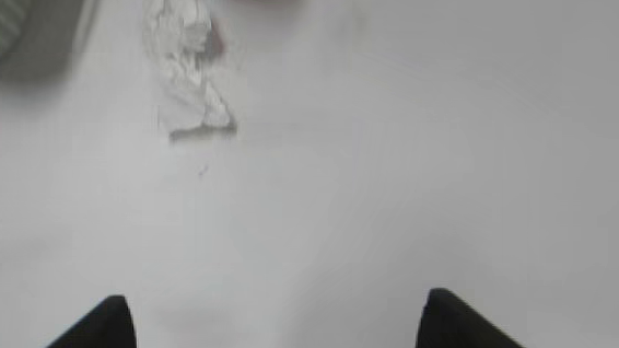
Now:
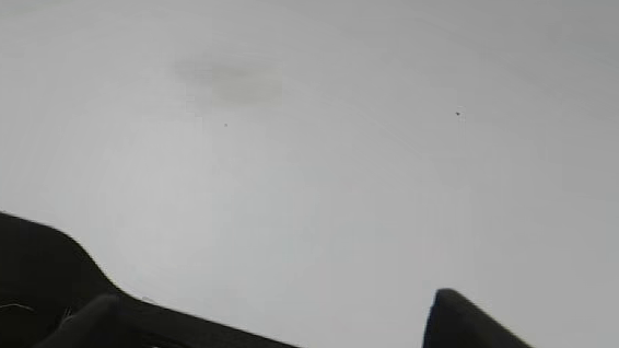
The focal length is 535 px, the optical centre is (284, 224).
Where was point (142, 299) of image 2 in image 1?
out of view
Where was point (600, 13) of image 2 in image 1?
[534, 255]
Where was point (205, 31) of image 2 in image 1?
[183, 284]
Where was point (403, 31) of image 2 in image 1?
[358, 278]
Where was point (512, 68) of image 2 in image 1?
hidden
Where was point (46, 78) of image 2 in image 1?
[44, 336]
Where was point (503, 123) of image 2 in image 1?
out of view
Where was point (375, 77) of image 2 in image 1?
[334, 322]
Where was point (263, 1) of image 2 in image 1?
[234, 253]
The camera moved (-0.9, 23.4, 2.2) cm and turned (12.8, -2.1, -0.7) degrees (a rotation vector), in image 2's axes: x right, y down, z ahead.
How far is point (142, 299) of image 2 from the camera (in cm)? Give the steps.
In image 1: out of view, so can't triangulate
Depth: about 28.8 cm
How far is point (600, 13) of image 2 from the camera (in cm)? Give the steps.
In image 1: (534, 255)
Lens distortion: small
Without the rotation = (534, 255) rotated by (-12.8, 2.1, 0.7) degrees = (568, 384)
Disparity in y = 384 - 13 = 371 px
Pixels from centre = 384 - 224 = 160 px
Depth = (focal length * move down - pixels from centre * move ahead) / disparity = (535 * 23.4 - 160 * 2.2) / 371 = (12519 - 352) / 371 = 12167 / 371 = 32.8 cm
